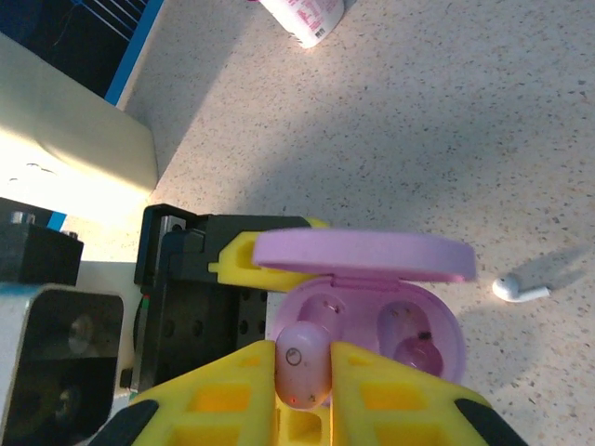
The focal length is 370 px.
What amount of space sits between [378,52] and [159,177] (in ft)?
1.008

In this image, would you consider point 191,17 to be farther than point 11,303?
Yes

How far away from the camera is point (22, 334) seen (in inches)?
3.11

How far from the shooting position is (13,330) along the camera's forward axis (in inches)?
3.10

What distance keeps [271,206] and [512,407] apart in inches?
10.05

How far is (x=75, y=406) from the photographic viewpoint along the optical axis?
94 millimetres

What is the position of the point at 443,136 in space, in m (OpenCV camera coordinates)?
(0.121, -0.075, 0.302)

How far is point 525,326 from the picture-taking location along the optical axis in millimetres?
239

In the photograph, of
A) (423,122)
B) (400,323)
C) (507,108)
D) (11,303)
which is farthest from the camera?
(423,122)

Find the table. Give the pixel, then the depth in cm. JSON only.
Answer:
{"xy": [446, 111], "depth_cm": 30.6}

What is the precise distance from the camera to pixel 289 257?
88 mm

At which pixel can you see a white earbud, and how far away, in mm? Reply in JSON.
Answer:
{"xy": [512, 291], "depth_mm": 239}

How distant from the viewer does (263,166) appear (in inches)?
15.40

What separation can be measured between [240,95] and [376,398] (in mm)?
427

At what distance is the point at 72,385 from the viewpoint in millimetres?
94

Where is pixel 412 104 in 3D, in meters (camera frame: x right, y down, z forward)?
(0.101, -0.109, 0.324)

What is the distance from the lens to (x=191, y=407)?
0.067 m

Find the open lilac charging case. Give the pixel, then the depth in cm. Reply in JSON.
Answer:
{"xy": [372, 320], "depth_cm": 11.0}

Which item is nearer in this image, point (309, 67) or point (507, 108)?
point (507, 108)

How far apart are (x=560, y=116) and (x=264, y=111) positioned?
279mm
